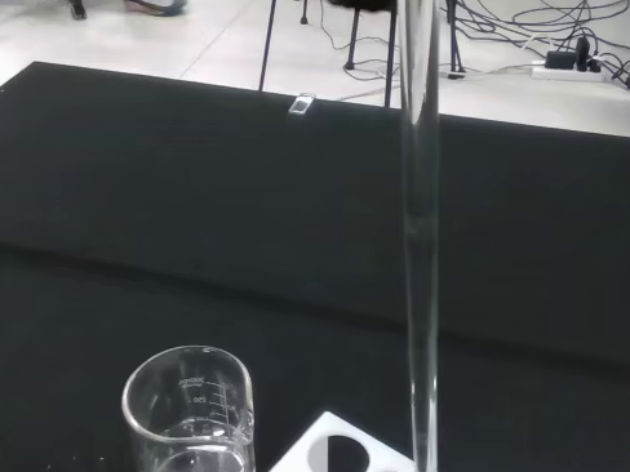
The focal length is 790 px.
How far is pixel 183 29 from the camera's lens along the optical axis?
3.000m

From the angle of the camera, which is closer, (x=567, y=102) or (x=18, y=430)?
(x=18, y=430)

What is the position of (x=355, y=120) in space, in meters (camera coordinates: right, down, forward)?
(0.044, -0.124, 0.845)

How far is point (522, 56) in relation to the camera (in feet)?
9.242

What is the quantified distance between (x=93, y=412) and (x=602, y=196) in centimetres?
48.2

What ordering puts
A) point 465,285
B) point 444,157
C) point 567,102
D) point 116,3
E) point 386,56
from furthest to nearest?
point 116,3
point 386,56
point 567,102
point 444,157
point 465,285

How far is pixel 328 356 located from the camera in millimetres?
567

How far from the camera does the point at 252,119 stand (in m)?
0.848

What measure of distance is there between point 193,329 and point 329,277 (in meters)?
0.119

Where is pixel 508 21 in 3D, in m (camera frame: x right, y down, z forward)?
(0.742, -0.829, 3.059)

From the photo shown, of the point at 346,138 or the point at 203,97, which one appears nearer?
the point at 346,138

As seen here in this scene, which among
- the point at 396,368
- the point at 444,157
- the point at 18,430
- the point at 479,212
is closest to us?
the point at 18,430

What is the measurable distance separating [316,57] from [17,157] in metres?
2.086

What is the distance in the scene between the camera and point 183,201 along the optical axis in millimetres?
724

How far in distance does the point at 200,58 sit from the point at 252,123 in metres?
2.042

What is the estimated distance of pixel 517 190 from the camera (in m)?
0.739

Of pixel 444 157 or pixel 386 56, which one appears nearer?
pixel 444 157

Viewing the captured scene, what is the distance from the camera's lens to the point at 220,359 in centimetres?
44.1

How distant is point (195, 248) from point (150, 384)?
244 mm

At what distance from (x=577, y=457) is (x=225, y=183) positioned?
0.399 metres

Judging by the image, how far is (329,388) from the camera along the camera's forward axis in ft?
1.781

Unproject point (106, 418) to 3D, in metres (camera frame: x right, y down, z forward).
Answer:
(-0.138, 0.121, 0.524)

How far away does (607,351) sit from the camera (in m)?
0.572
